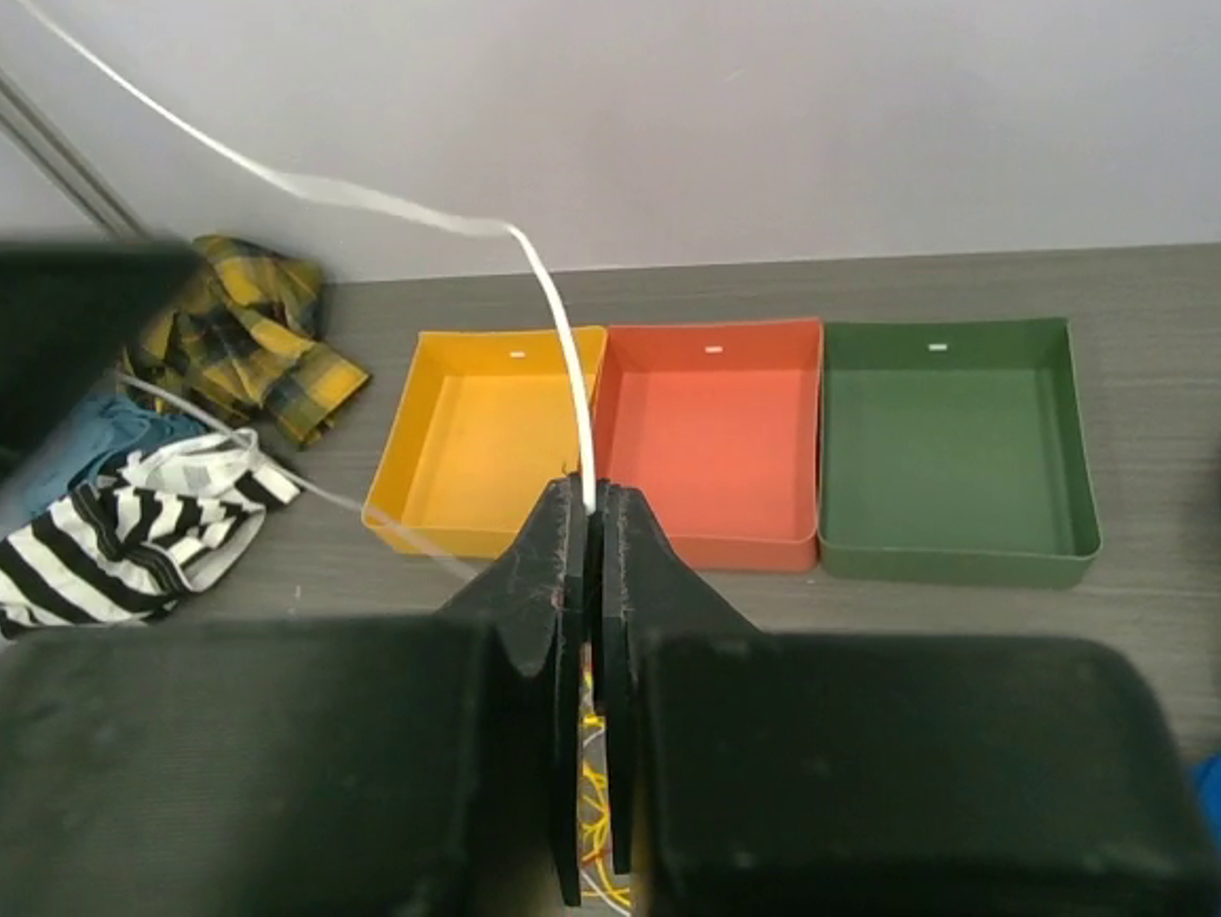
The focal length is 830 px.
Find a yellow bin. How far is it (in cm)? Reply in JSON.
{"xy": [482, 429], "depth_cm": 77.5}
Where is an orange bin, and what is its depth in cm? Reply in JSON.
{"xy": [704, 408], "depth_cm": 73.2}
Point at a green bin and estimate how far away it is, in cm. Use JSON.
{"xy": [957, 482], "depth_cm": 63.9}
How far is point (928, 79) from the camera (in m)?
0.623
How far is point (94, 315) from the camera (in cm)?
21.3
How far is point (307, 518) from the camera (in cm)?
76.8
